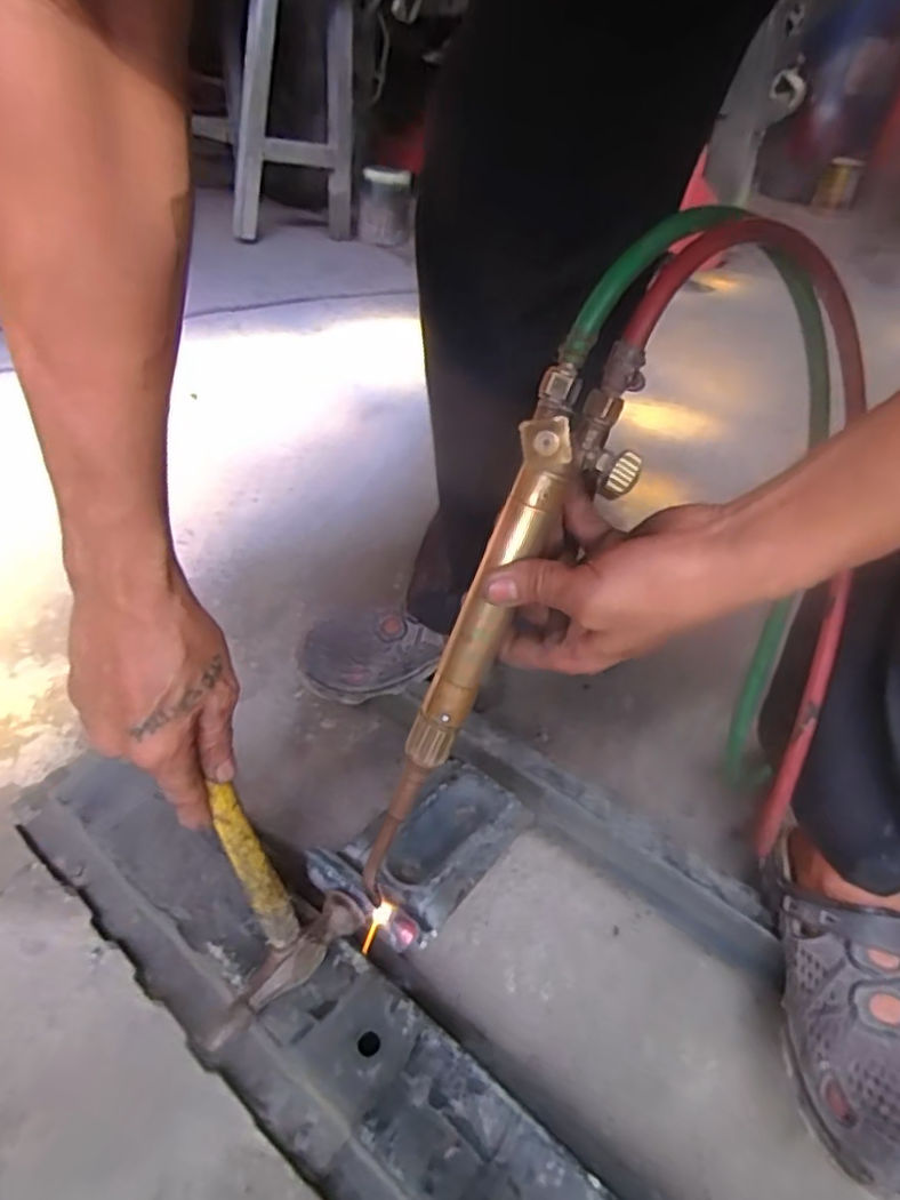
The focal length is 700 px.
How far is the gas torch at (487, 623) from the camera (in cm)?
36.5
